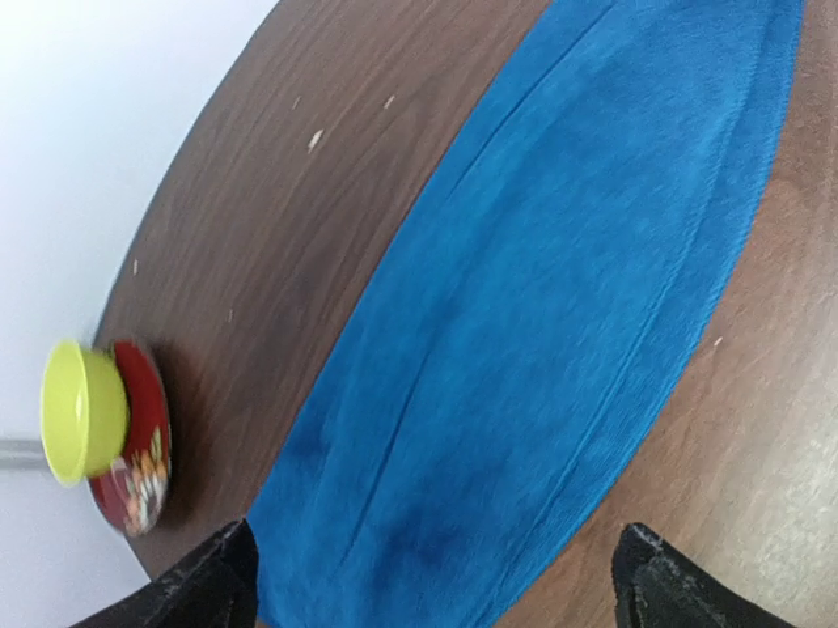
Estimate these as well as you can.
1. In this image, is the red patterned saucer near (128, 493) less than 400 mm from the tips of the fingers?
Yes
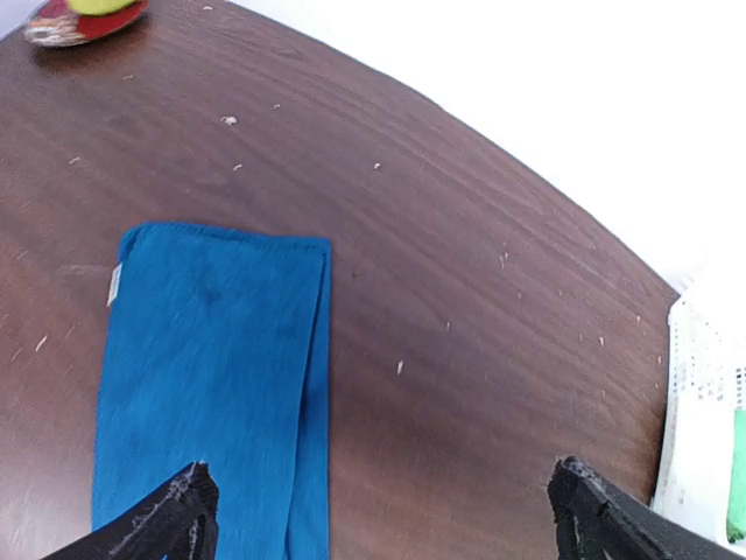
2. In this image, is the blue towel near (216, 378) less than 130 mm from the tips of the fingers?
No
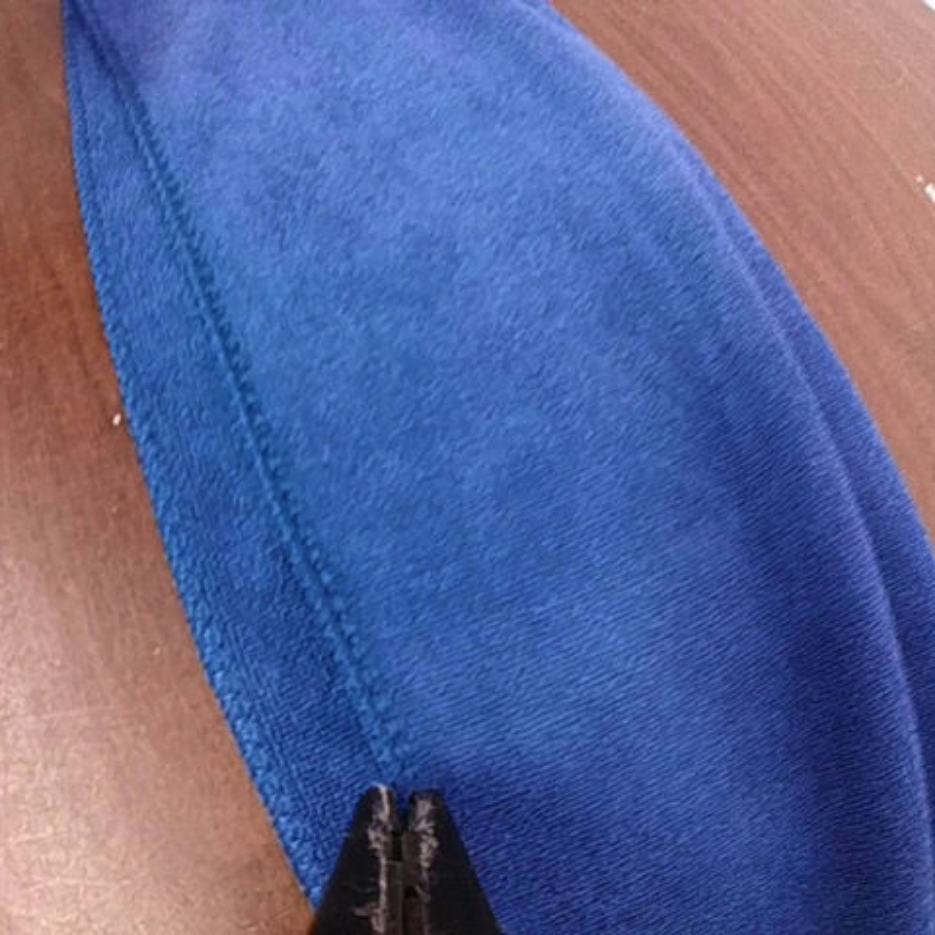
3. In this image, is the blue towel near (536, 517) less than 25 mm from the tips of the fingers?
No
